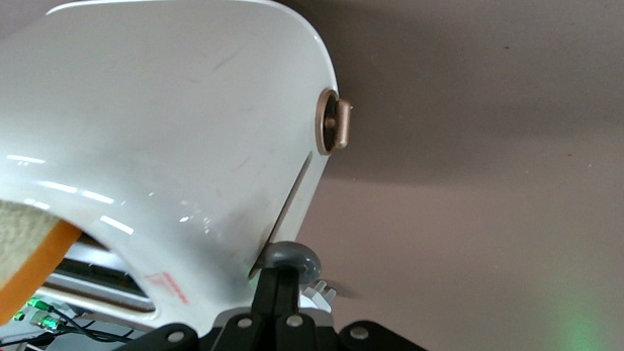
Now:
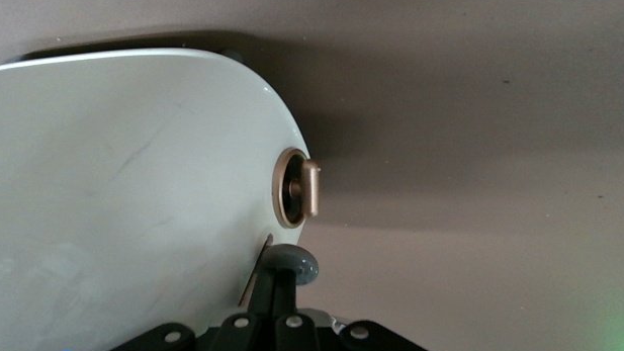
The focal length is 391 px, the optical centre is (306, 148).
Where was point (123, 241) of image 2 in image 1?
[220, 119]
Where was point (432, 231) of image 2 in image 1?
[429, 186]
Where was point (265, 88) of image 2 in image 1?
[315, 37]
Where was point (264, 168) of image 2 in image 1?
[312, 97]
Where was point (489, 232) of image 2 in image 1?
[478, 187]
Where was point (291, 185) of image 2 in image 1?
[327, 119]
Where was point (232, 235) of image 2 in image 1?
[291, 138]
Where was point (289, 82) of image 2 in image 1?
[330, 38]
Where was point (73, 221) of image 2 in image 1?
[180, 102]
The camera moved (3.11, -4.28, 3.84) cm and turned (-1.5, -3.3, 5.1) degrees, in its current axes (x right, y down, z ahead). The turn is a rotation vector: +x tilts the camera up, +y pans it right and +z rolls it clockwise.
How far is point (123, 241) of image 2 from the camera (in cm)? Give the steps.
In image 1: (220, 119)
Lens distortion: small
With the camera's turn undone = (220, 119) rotated by (1.5, 3.3, -5.1) degrees = (241, 116)
Parallax in y = 116 − 241 = -125 px
Pixels from centre = 116 − 148 = -32 px
Depth = (focal length × move down − pixels from centre × move ahead) / parallax = (391 × (-4.28) − (-32) × 3.84) / (-125) = (-1673.48 − (-122.88)) / (-125) = -1550.6 / (-125) = 12.4 cm
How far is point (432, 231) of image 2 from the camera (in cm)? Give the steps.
In image 1: (429, 186)
Lens distortion: small
With the camera's turn undone = (429, 186) rotated by (1.5, 3.3, -5.1) degrees = (456, 164)
Parallax in y = 164 − 231 = -67 px
Pixels from centre = 164 − 148 = 16 px
Depth = (focal length × move down − pixels from centre × move ahead) / parallax = (391 × (-4.28) − 16 × 3.84) / (-67) = (-1673.48 − 61.44) / (-67) = -1734.92 / (-67) = 25.9 cm
